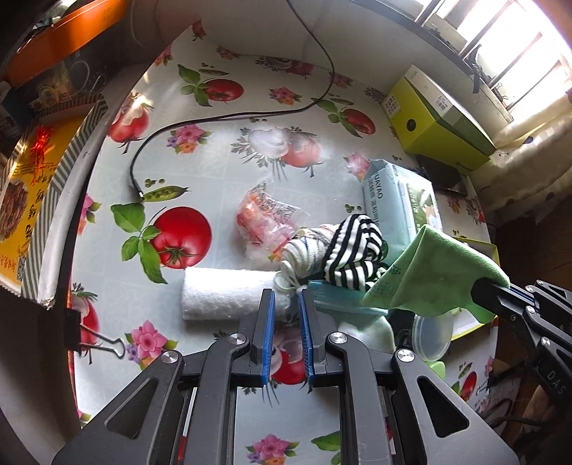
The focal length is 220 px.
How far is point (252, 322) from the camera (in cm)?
9.3
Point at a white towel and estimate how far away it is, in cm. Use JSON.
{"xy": [213, 294], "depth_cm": 18.3}
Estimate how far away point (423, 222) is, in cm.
21.4
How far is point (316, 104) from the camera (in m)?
0.330
